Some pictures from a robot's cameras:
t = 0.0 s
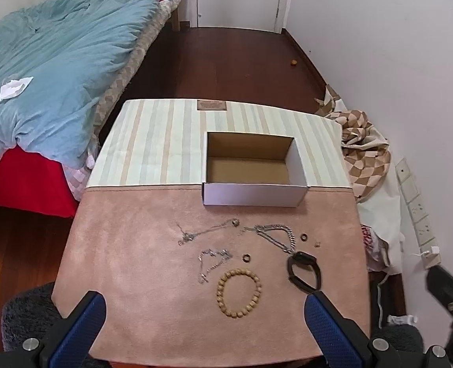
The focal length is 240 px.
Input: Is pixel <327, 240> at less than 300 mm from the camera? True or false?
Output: false
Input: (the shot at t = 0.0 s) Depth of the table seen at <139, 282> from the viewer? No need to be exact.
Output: Depth: 348 mm.
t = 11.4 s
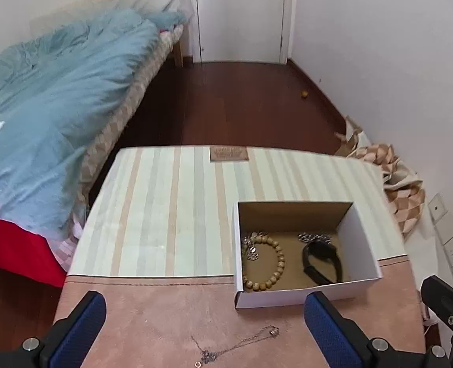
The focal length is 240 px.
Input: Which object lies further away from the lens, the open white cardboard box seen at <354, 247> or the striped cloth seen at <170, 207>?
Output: That's the striped cloth.
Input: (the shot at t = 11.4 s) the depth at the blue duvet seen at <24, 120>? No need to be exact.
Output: Somewhere near 342 mm.
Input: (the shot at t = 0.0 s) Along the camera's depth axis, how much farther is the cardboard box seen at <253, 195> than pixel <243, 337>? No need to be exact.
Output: by 100 mm
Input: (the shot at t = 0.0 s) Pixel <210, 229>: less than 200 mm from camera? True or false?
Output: false
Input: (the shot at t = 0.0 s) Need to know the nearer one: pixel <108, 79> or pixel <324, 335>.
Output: pixel <324, 335>
